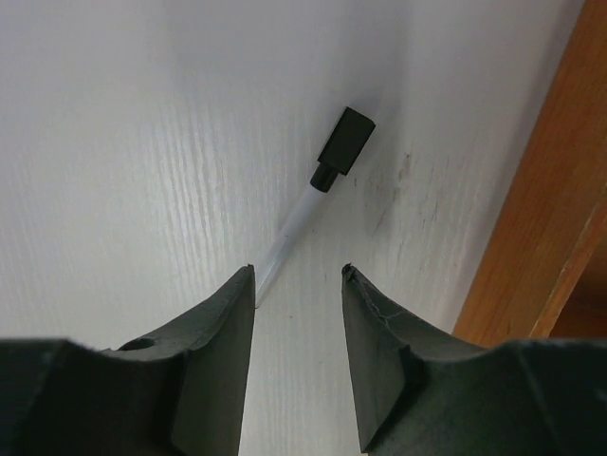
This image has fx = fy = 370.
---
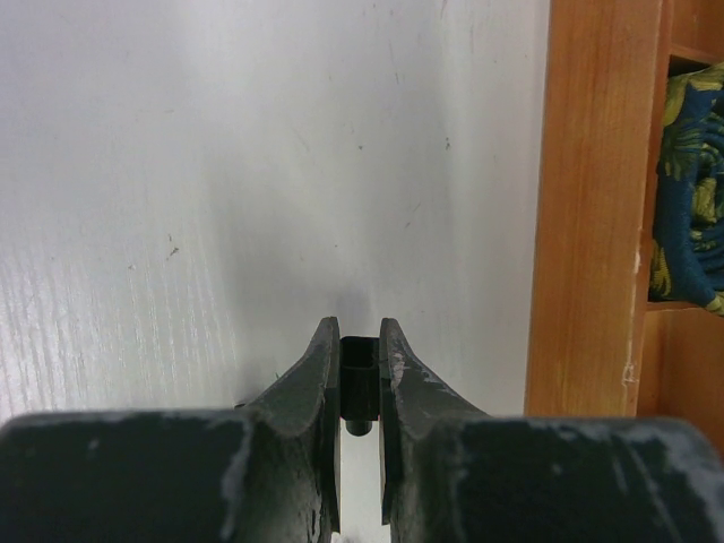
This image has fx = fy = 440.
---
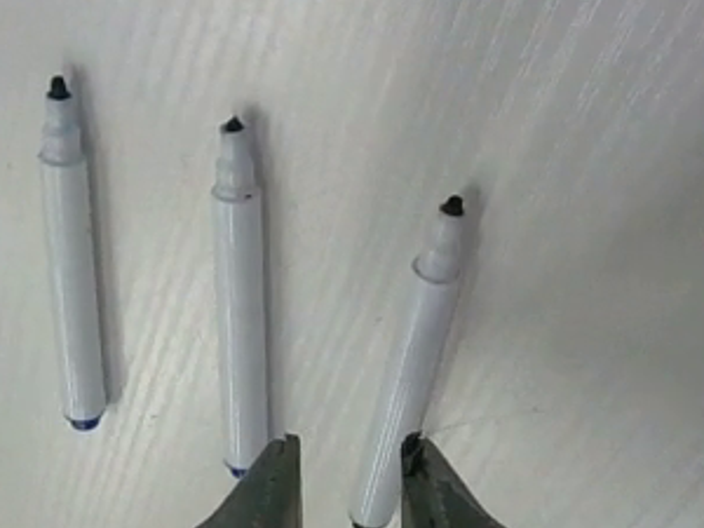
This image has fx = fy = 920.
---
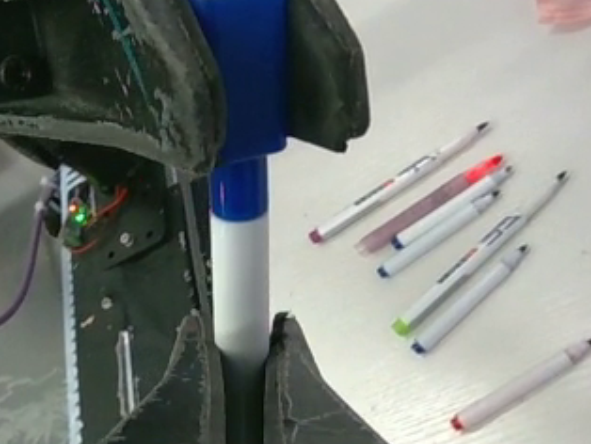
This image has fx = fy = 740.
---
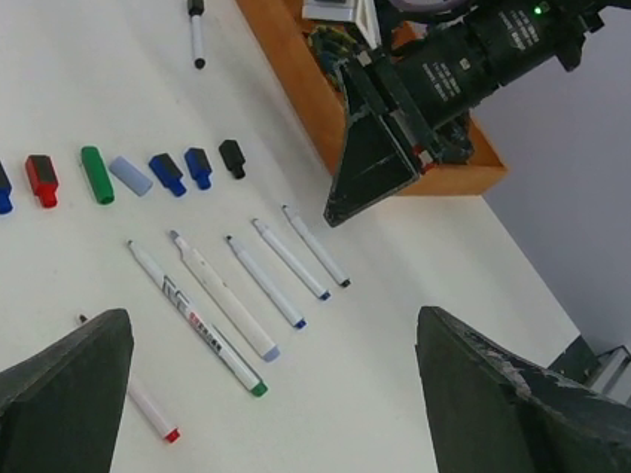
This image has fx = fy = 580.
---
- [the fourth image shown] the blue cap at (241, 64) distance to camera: 93 mm
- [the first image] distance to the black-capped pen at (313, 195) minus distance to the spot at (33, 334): -42 mm
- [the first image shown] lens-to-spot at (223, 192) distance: 163 mm
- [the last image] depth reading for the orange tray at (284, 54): 596 mm
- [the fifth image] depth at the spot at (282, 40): 597 mm
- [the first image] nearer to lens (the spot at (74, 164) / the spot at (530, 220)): the spot at (530, 220)
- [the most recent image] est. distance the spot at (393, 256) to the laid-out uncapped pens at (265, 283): 168 mm
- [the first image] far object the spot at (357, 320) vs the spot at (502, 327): the spot at (502, 327)
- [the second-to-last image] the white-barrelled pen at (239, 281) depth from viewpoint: 115 mm
